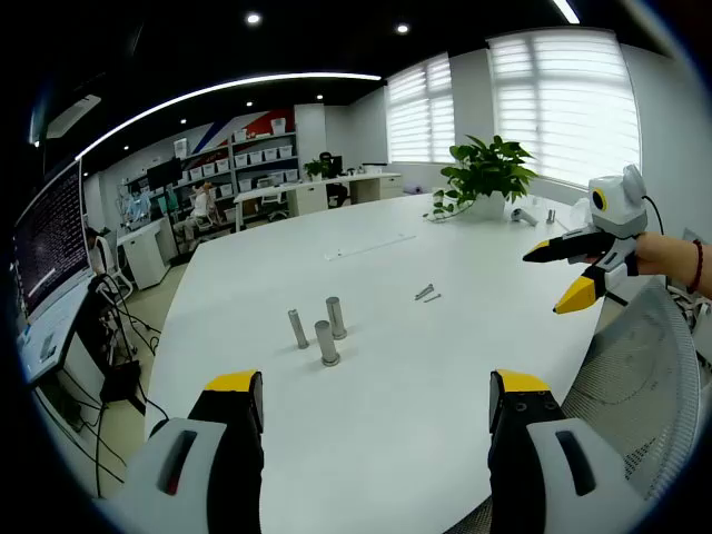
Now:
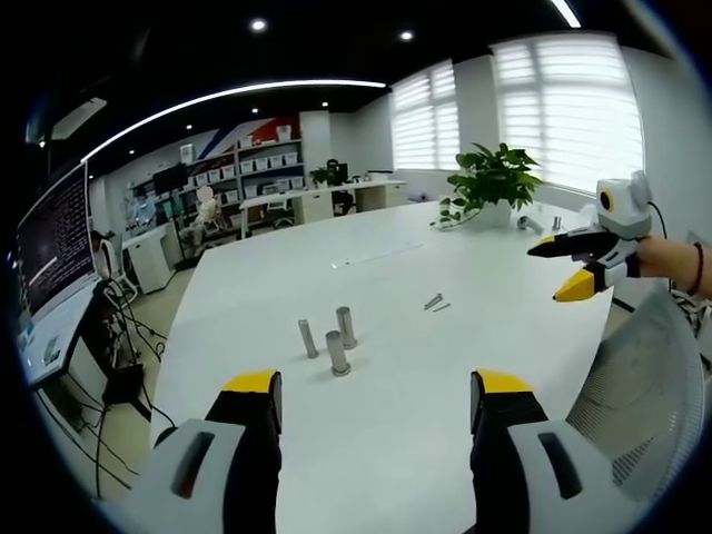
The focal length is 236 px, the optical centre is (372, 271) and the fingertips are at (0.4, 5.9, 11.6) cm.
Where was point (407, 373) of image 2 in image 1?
[397, 363]
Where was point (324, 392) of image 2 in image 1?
[314, 382]
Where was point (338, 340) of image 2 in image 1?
[327, 330]
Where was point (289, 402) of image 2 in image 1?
[276, 396]
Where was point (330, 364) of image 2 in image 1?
[320, 354]
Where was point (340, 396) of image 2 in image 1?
[331, 387]
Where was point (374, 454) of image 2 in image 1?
[363, 444]
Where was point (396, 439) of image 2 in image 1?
[386, 430]
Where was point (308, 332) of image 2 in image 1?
[298, 322]
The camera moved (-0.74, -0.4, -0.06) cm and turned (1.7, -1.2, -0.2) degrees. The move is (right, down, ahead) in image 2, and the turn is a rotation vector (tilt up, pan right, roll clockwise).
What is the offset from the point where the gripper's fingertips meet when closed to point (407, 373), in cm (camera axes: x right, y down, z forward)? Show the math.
Match in image 1: (397, 363)
Lens distortion: small
With the camera's turn undone = (397, 363) rotated by (-1.7, 1.2, 0.2) degrees = (402, 371)
Parallax in x = 402 - 407 = -5 px, too small to triangulate
Estimated depth ~ 29.0 cm
Right of the camera ~ 4.7 cm
Down from the camera ~ 13.5 cm
Offset = (right, down, depth) - fingertips = (4.7, 13.5, 29.0) - (0.4, 5.9, 11.6) = (4.3, 7.6, 17.4) cm
Between the fingers? no
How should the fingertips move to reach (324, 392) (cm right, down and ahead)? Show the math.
Match in image 1: (314, 382)
Lens distortion: too large to triangulate
Estimated depth ~ 26.8 cm
Right of the camera ~ -6.1 cm
Down from the camera ~ 15.4 cm
Offset = (right, down, depth) - fingertips = (-6.1, 15.4, 26.8) - (0.4, 5.9, 11.6) = (-6.5, 9.5, 15.2) cm
Between the fingers? no
